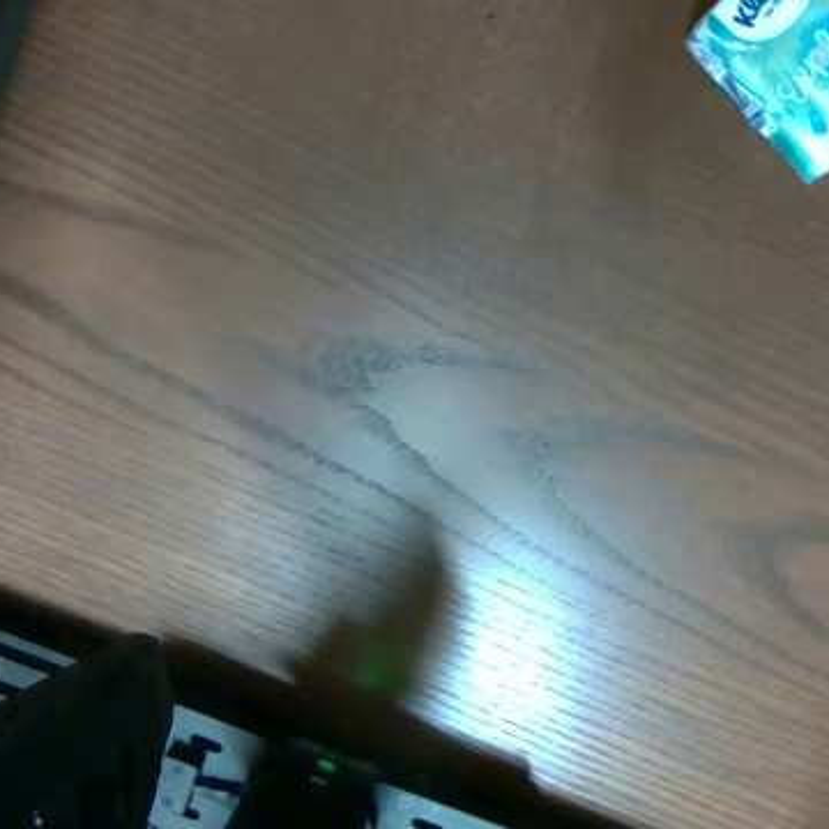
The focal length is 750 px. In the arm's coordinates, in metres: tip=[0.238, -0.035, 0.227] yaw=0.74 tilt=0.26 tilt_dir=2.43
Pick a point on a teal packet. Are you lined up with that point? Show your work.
Teal packet: at (816, 65)
Spot straight below the gripper: (534, 387)
Gap right in the image ≈ 0.101 m
Gap up in the image ≈ 0.124 m
Image right, in the arm's axes = (cos(yaw), sin(yaw)) = (cos(0.74), sin(0.74)) = (0.738, 0.674)
Image up, in the arm's axes = (-sin(yaw), cos(yaw)) = (-0.674, 0.738)
Move = gap right × image right + gap up × image up = 0.101 × (0.738, 0.674) + 0.124 × (-0.674, 0.738) = (-0.009, 0.160) m
Target = tip + move = (0.238, -0.035) + (-0.009, 0.160) = (0.229, 0.125) m
Distance to move = √((-0.009)² + 0.160²) = 0.160 m
Lined up (within 0.02 m)? 0.160 ≥ 0.02, so no
